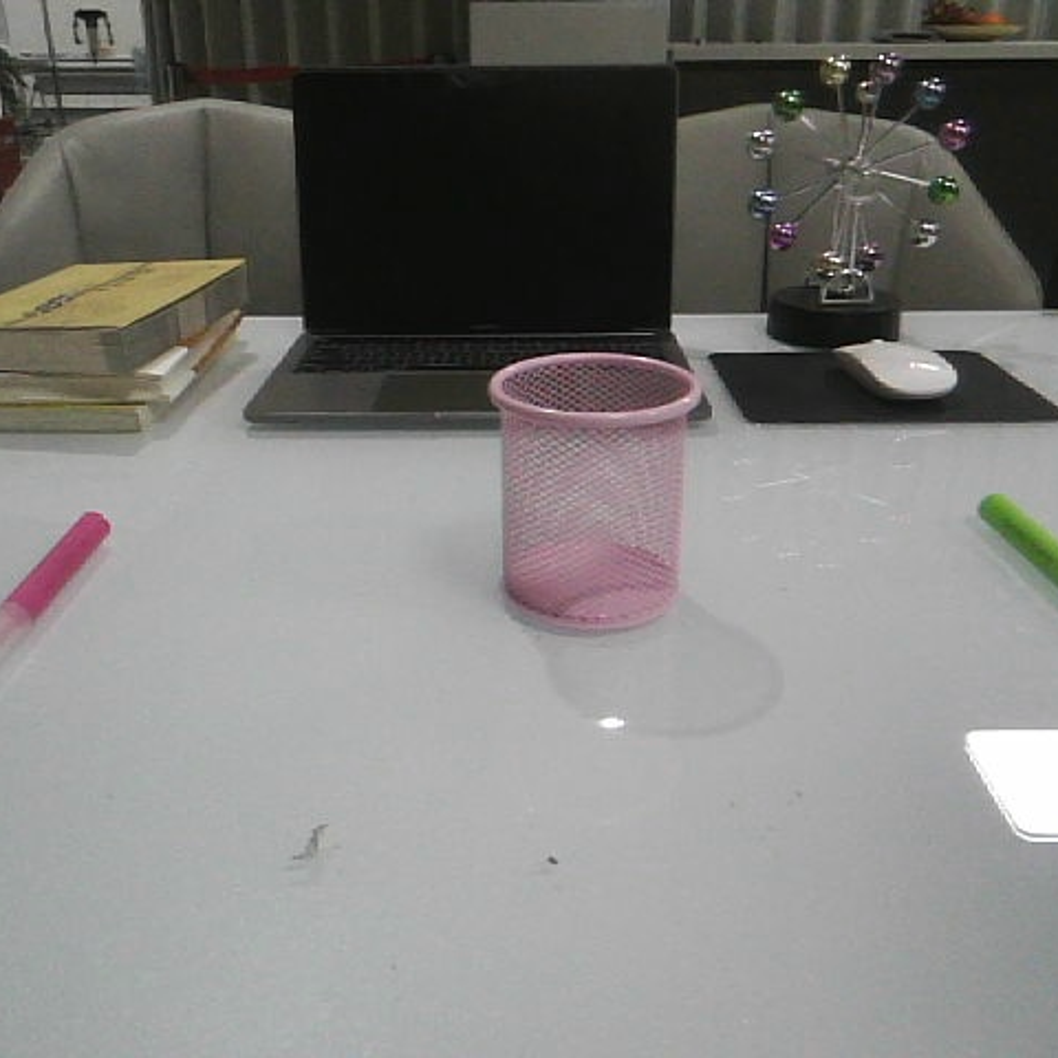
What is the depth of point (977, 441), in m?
0.679
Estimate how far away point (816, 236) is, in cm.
111.4
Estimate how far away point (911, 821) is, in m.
0.354
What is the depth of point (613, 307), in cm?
87.9
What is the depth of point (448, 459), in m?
0.662
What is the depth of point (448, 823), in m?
0.355
